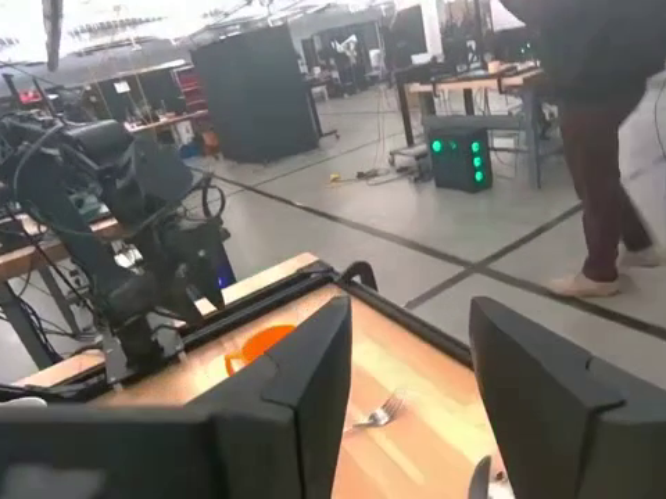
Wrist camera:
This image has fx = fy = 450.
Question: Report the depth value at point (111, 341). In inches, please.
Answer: 33.1 in

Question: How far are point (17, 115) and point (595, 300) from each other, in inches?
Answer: 90.6 in

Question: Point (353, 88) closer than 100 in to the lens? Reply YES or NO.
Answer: NO

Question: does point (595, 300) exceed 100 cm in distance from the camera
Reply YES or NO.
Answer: YES

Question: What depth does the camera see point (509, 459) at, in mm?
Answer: 80 mm

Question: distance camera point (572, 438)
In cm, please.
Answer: 6.1 cm

